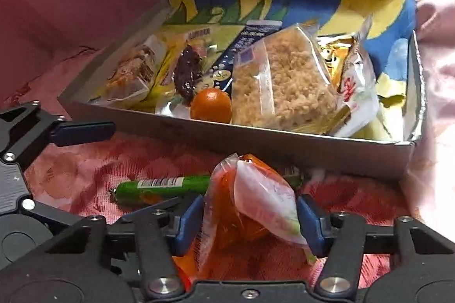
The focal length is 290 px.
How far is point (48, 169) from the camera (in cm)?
24.7
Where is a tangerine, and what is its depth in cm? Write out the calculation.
Position in the image: (211, 106)
Edges: (191, 102), (231, 107)
Size in the image = √((231 - 191)² + (107 - 102)²) = 40 px
Physical size ≈ 3.0 cm
Distance from the camera = focal length × physical size / size in the image = 290 × 3.0 / 40 = 21.8 cm
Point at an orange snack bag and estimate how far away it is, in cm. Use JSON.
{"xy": [247, 206], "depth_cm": 11.9}
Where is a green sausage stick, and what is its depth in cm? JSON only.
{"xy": [165, 186], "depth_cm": 19.3}
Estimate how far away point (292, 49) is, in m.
0.222
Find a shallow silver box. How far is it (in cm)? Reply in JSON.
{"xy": [286, 143], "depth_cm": 17.5}
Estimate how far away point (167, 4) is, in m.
0.422
